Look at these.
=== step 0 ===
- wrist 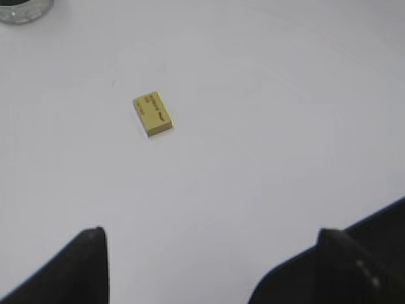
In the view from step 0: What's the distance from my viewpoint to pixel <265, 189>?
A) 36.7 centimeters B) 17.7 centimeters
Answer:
A)
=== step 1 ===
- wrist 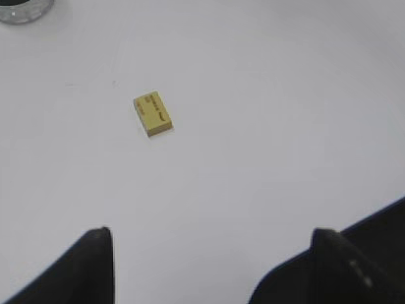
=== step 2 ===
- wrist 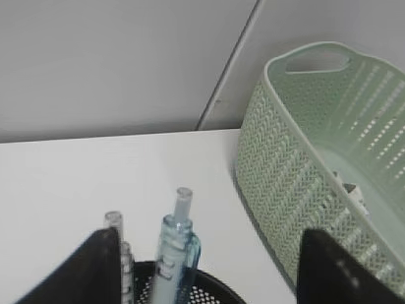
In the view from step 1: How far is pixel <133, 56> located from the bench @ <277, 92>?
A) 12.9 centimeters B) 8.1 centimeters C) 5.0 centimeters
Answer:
A)
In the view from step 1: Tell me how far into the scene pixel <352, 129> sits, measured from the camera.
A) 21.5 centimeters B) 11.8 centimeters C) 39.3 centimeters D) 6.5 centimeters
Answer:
C)
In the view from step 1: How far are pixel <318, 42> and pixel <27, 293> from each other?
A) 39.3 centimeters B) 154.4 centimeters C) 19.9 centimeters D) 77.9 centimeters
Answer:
A)
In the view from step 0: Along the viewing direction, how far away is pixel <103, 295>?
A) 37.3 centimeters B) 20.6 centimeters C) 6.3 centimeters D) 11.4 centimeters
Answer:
D)
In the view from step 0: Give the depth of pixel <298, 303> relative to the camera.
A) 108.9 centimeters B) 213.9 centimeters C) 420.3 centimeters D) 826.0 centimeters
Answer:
A)
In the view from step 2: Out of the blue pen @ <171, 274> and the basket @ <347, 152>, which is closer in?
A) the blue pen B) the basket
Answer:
A)
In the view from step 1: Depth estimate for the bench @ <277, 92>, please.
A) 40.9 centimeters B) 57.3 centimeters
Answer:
A)
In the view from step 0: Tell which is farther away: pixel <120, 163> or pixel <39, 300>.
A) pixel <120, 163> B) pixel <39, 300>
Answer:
A)
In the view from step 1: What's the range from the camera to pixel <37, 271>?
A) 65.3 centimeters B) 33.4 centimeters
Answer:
B)
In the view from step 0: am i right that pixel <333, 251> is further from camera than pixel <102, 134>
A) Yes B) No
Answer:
B)
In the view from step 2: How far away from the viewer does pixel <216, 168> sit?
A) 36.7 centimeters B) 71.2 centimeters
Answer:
A)
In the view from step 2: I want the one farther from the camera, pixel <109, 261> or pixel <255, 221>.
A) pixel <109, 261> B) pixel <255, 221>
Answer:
B)
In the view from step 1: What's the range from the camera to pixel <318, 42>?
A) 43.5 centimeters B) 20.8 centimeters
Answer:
A)
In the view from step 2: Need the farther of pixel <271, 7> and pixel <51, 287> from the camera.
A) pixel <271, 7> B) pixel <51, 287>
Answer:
A)
